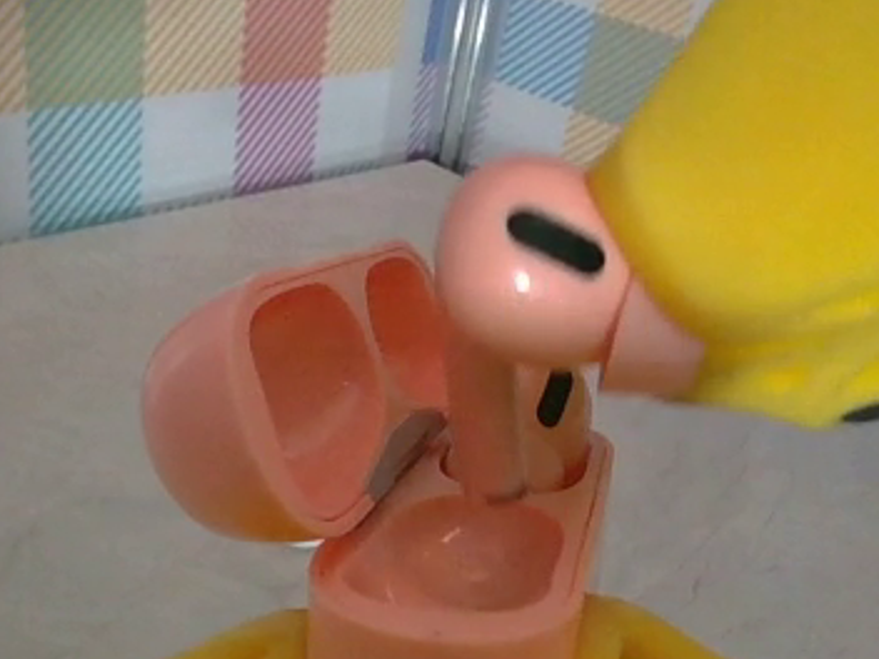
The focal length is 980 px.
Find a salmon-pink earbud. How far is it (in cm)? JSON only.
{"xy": [530, 270], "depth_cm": 6.7}
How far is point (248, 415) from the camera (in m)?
0.07
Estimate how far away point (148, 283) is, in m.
0.62
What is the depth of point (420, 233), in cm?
76.6
